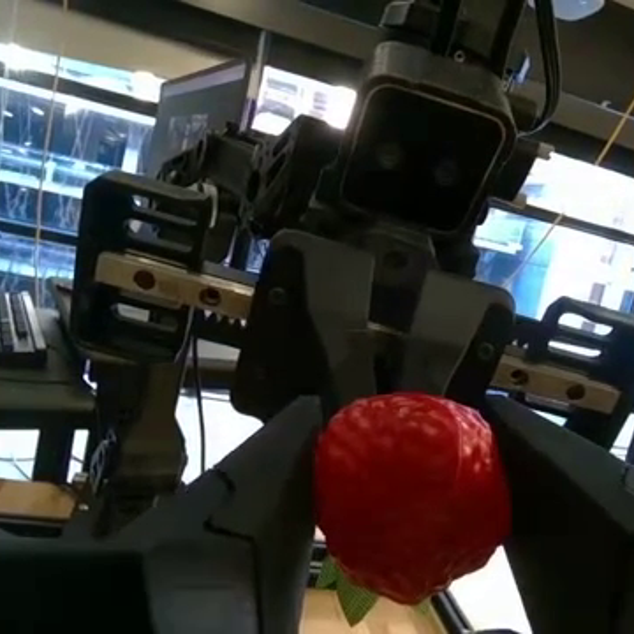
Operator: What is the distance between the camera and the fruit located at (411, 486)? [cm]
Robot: 8.1 centimetres
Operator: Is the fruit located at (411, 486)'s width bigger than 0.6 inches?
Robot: yes
